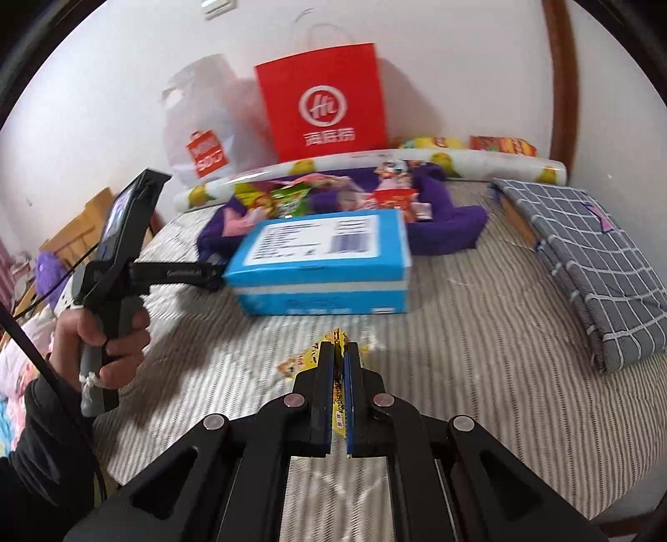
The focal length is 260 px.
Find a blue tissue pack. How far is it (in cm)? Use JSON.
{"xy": [334, 262], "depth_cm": 19.4}
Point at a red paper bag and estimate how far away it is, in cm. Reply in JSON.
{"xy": [323, 96], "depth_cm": 37.9}
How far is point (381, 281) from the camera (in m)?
0.196
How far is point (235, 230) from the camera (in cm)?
30.9
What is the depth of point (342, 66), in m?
0.332
